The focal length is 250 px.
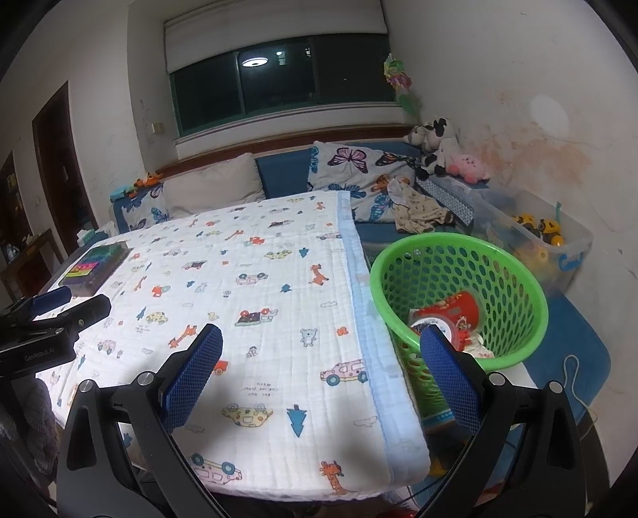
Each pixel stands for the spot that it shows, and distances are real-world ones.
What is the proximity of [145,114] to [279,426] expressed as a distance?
2.168 m

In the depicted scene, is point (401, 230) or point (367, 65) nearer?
point (401, 230)

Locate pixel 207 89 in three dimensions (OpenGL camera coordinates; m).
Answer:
(-1.060, 1.562, -1.706)

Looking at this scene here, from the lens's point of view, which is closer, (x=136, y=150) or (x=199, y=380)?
(x=199, y=380)

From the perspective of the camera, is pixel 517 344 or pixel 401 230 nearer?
pixel 517 344

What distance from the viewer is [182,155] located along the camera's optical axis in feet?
6.176

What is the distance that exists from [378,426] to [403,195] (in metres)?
1.144

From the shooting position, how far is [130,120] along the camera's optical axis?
3.844ft

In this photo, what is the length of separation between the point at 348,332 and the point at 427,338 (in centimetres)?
17.3

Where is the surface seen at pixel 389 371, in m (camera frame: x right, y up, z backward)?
(0.066, -0.111, -0.214)

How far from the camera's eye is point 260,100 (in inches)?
72.07

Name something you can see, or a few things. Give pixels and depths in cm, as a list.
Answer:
- green basket [514,279]: 31.2 cm
- counter [279,279]: 37.1 cm

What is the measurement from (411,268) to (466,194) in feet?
2.509

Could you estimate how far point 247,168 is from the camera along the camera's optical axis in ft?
4.161

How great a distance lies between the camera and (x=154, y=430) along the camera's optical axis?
1.62 inches

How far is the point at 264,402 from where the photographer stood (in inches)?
7.95

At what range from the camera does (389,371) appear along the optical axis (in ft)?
0.703

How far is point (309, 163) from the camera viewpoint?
133.0 cm
